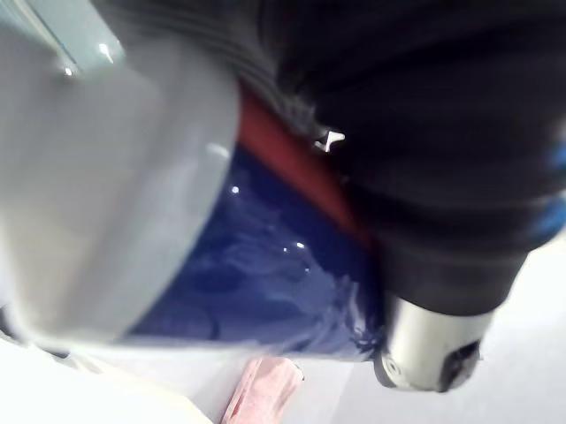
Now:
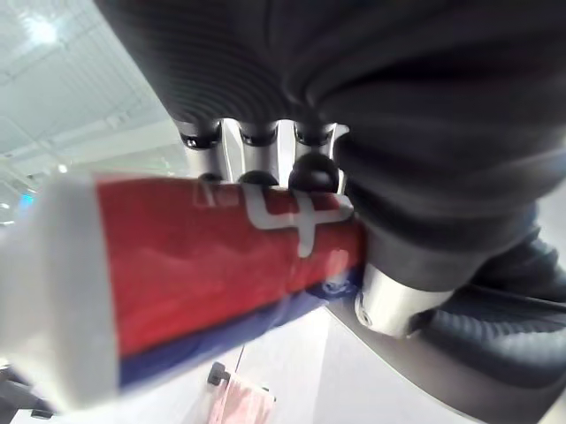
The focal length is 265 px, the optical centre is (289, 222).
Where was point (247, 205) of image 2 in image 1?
moved
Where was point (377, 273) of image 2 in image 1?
on the gripper
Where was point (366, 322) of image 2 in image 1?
on the gripper
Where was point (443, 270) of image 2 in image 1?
on the gripper
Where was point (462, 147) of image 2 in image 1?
on the gripper
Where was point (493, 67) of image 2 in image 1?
on the gripper
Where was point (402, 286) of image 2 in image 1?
on the gripper
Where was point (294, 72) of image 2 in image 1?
on the gripper
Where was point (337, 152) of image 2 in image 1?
on the gripper
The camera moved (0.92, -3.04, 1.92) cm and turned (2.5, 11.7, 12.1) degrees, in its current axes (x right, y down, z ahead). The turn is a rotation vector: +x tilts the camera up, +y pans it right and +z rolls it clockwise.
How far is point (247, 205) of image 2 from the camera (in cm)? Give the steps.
Same point in image 1: it moved, so can't triangulate
Estimated depth ≈ 7.0 cm
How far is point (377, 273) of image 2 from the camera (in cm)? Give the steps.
Same point in image 1: it moves with the camera, so can't triangulate
Estimated depth ≈ 7.7 cm
